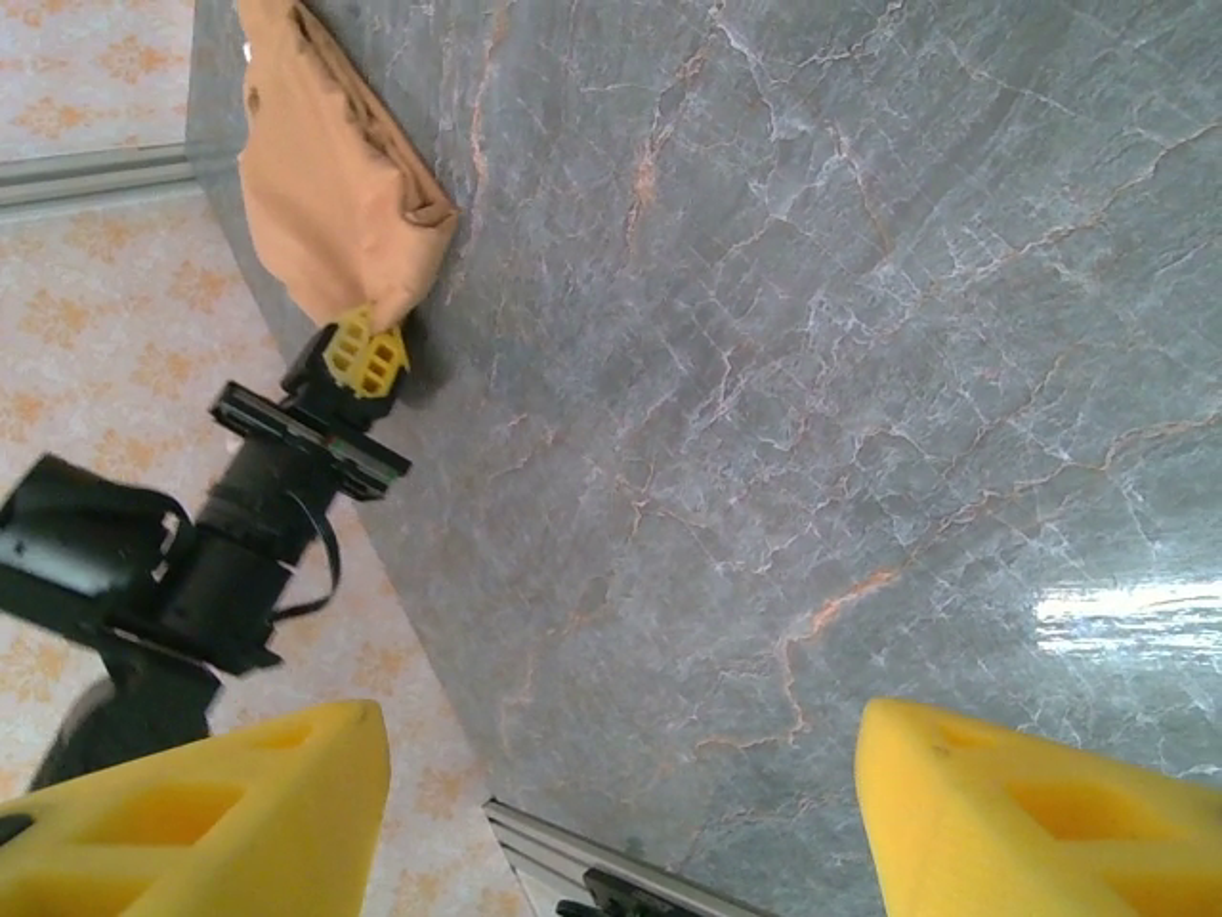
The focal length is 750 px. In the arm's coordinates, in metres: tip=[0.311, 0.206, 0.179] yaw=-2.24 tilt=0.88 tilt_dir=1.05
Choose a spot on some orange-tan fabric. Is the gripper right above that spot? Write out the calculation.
Orange-tan fabric: at (350, 214)
Where the gripper would land: (1125, 369)
Gap right in the image ≈ -0.395 m
Gap up in the image ≈ -0.038 m (measured in the arm's xy plane; from this camera angle, the point appears above the landing spot)
Image right, in the arm's axes = (cos(yaw), sin(yaw)) = (cos(-2.24), sin(-2.24)) = (-0.620, -0.784)
Image up, in the arm's axes = (-sin(yaw), cos(yaw)) = (0.784, -0.620)
Move = gap right × image right + gap up × image up = -0.395 × (-0.620, -0.784) + (-0.038) × (0.784, -0.620) = (0.215, 0.333) m
Goal = tip + move = (0.311, 0.206) + (0.215, 0.333) = (0.526, 0.539) m
Distance to move = √(0.215² + 0.333²) = 0.396 m
Lined up (within 0.02 m)? 0.396 ≥ 0.02, so no
